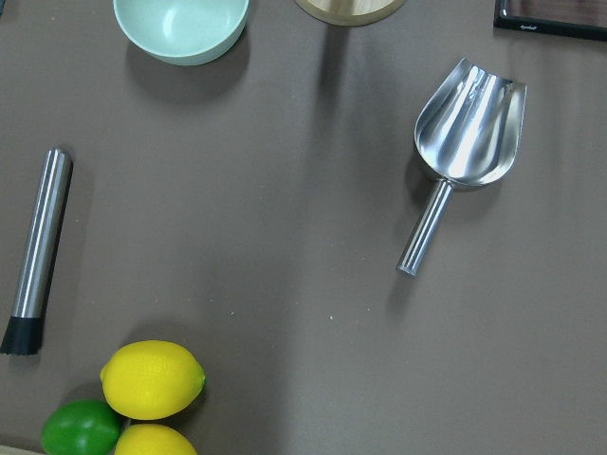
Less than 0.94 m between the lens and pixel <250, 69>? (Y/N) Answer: Y.
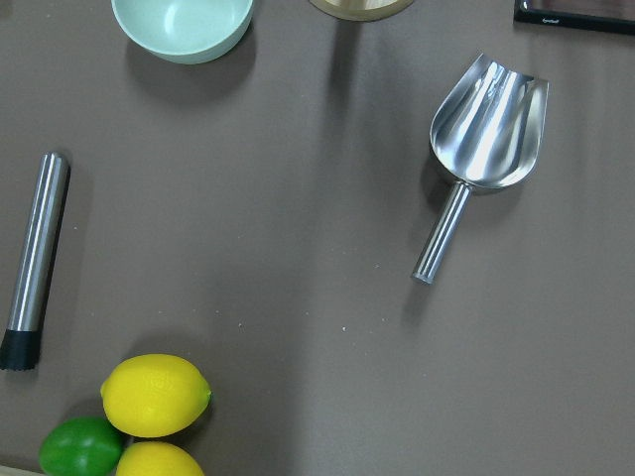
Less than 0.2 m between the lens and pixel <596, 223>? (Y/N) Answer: N.
